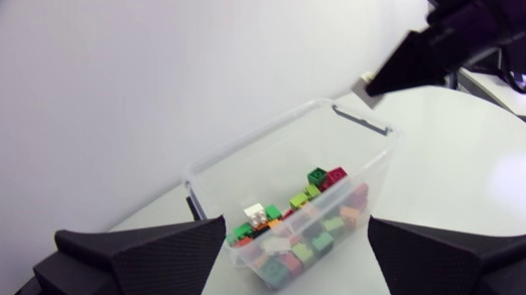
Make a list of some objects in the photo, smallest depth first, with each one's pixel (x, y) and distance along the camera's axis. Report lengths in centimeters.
1. green toy block: [274, 273]; 27.8 cm
2. red toy block: [289, 260]; 28.1 cm
3. green toy block: [303, 253]; 29.3 cm
4. green toy block: [335, 226]; 30.7 cm
5. red toy block: [358, 197]; 30.7 cm
6. green toy block: [322, 244]; 32.0 cm
7. green toy block: [245, 230]; 38.1 cm
8. clear plastic bin: [272, 164]; 40.0 cm
9. green toy block: [272, 212]; 40.3 cm
10. green toy block: [298, 200]; 41.8 cm
11. red toy block: [333, 176]; 42.5 cm
12. green toy block: [311, 191]; 43.0 cm
13. green toy block: [317, 176]; 44.5 cm

